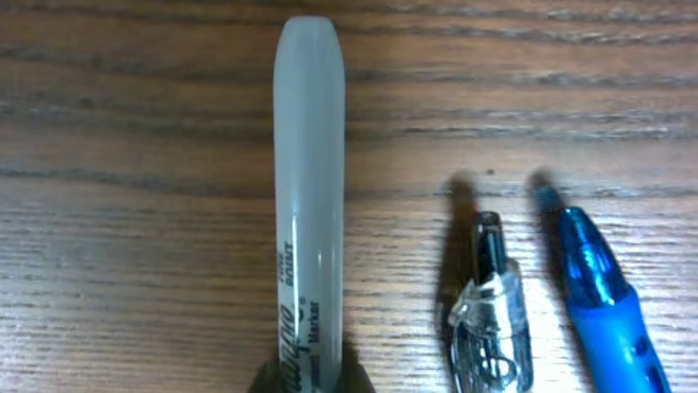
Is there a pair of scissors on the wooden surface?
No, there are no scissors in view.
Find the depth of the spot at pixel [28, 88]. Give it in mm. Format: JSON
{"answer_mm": 78}
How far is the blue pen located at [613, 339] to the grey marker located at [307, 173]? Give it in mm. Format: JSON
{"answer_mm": 60}
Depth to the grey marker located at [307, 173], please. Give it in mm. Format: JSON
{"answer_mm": 74}
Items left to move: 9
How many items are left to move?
There are 9 items left to move.
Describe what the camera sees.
The view looks down on a brown surface with a dark wood grain. A grey marker with black lettering points up the image, with dark gripper tips around it at the bottom edge. To the right are a clear pen and a shiny blue pen, both partly cut off by the bottom of the picture.
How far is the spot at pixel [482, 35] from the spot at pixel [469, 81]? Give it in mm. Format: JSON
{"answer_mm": 7}
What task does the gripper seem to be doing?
Picking up or placing a marker
